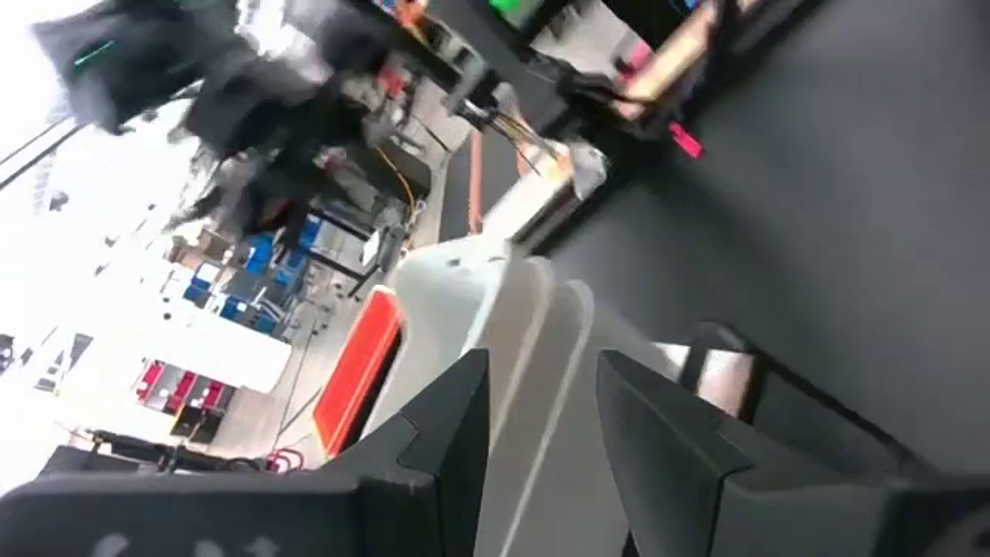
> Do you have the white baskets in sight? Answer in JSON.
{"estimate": true}
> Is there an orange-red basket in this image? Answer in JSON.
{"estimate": true}
